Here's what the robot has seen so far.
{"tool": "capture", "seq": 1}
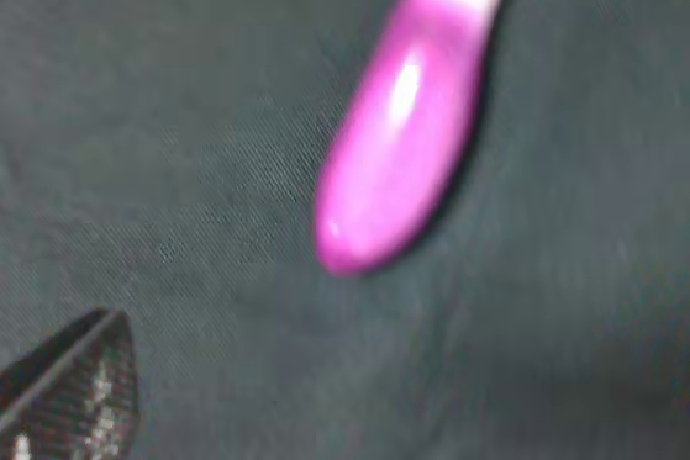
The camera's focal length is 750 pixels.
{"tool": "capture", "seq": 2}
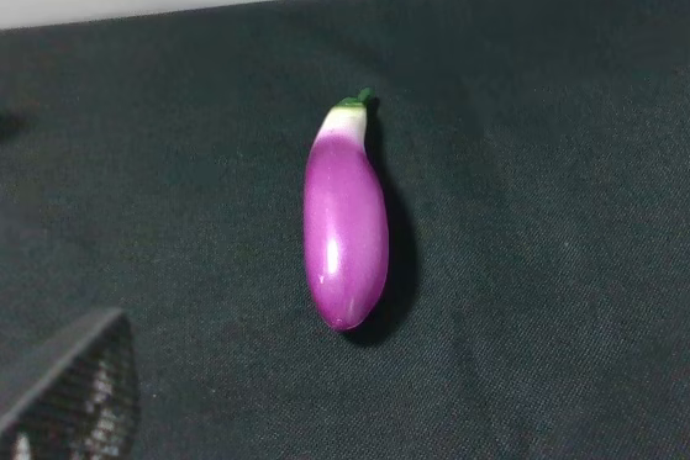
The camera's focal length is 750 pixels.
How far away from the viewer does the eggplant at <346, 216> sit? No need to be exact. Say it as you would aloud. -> Seventeen inches.
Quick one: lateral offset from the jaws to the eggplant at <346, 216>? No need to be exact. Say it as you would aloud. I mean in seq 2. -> One inch to the left.
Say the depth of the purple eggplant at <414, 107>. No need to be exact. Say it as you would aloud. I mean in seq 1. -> Thirteen inches.
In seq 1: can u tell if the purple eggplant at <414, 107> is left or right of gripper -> Right.
